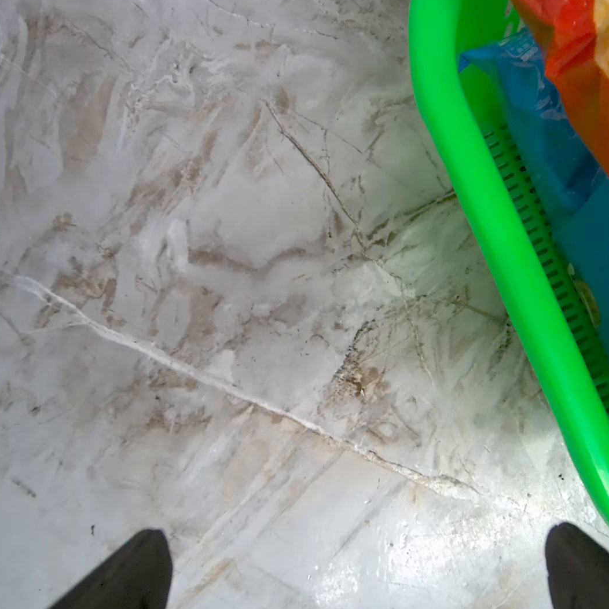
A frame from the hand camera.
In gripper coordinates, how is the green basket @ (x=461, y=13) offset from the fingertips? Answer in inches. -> Right by 1.6 inches, up by 4.7 inches and forward by 4.8 inches.
